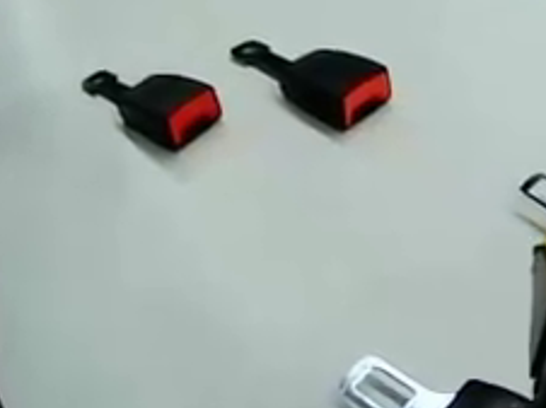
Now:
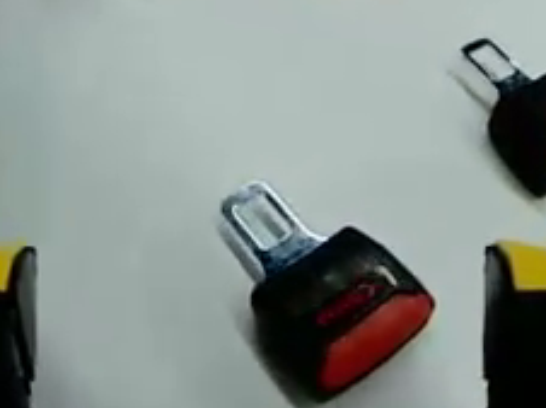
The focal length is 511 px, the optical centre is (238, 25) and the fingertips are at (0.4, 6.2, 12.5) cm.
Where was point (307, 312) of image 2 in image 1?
out of view
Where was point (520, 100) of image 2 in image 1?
out of view
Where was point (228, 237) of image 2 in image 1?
out of view
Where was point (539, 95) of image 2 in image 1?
out of view
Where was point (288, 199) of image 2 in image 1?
[401, 367]
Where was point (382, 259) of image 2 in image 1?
[513, 401]
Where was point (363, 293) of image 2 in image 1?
out of view
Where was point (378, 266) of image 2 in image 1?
out of view
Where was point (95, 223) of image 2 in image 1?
out of view
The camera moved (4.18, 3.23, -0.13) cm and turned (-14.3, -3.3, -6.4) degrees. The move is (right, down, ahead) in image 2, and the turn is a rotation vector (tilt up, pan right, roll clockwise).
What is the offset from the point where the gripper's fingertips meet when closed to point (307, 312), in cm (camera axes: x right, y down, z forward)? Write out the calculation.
Match in image 1: out of view, so can't triangulate
Depth: about 13.3 cm
Right of the camera: about 2.1 cm
Down from the camera: about 8.5 cm
From the fingertips = (right, down, depth) - fingertips = (2.1, 8.5, 13.3) - (0.4, 6.2, 12.5) = (1.7, 2.3, 0.8) cm
Between the fingers? no
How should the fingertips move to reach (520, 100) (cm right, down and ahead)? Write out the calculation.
Match in image 1: out of view, so can't triangulate
Depth: about 18.9 cm
Right of the camera: about 11.8 cm
Down from the camera: about 3.1 cm
From the fingertips = (right, down, depth) - fingertips = (11.8, 3.1, 18.9) - (0.4, 6.2, 12.5) = (11.4, -3.1, 6.4) cm
Between the fingers? no
